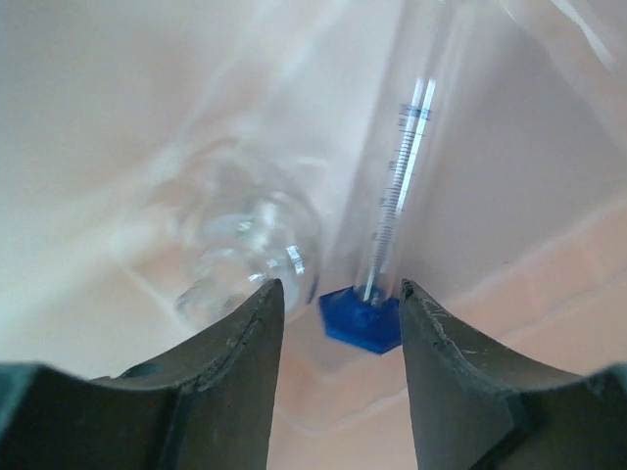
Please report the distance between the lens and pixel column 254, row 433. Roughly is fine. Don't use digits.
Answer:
ninety-four millimetres
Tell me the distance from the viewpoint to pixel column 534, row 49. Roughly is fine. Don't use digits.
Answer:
one hundred seventy-three millimetres
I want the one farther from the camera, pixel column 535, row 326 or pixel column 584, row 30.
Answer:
pixel column 535, row 326
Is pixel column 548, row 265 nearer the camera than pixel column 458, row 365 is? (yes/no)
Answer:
no
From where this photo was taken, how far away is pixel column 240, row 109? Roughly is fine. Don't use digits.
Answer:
two hundred thirty-nine millimetres
